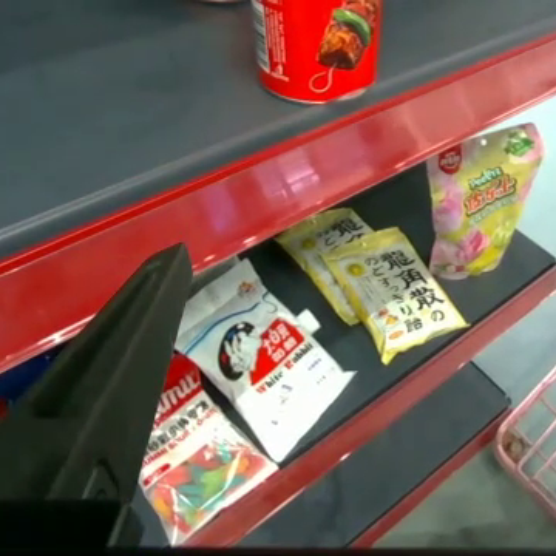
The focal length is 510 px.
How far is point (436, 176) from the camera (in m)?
0.631
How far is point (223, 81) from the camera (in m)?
0.280
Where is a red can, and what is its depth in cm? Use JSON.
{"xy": [315, 33], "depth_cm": 23.8}
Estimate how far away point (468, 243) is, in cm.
70.1
